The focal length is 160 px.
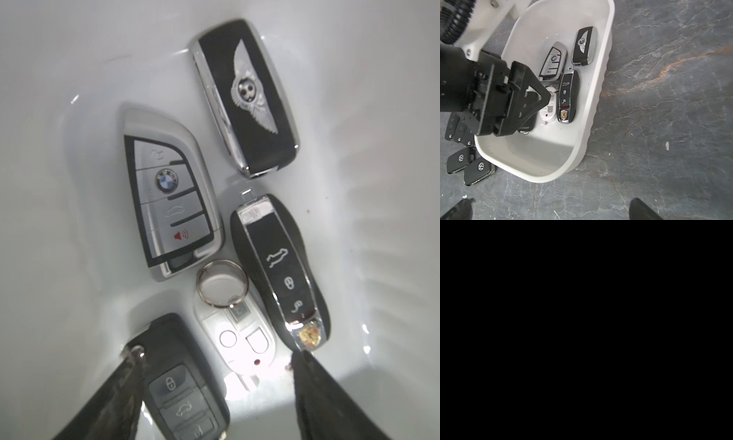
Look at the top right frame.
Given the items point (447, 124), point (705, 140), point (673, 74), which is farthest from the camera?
point (447, 124)

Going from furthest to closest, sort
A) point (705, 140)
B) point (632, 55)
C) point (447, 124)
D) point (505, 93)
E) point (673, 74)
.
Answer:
point (447, 124) → point (632, 55) → point (673, 74) → point (705, 140) → point (505, 93)

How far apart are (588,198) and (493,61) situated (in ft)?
0.59

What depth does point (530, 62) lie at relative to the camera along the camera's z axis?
288 mm

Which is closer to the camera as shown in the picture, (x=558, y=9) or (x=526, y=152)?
(x=526, y=152)

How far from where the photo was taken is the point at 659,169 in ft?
0.66

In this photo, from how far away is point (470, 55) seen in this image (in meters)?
0.12

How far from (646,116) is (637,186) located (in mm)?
78

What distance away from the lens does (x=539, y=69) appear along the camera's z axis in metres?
0.29

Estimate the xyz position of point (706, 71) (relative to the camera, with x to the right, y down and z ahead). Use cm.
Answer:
(13.3, -4.1, 22.2)

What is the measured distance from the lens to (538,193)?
22.0 cm

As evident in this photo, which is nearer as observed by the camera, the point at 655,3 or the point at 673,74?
the point at 673,74

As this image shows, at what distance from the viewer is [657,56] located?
0.24 m

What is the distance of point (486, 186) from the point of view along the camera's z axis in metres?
0.24

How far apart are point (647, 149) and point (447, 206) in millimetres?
346

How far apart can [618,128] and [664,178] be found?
68 mm

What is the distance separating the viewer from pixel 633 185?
7.85 inches

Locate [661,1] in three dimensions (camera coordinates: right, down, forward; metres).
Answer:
(0.107, -0.151, 0.271)

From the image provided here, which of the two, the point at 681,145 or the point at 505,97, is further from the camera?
the point at 681,145

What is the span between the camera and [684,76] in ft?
0.74

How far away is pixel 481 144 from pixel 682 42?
0.966ft

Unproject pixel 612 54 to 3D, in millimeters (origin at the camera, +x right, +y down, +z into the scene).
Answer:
(37, -80, 262)

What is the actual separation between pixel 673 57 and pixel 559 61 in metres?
0.16
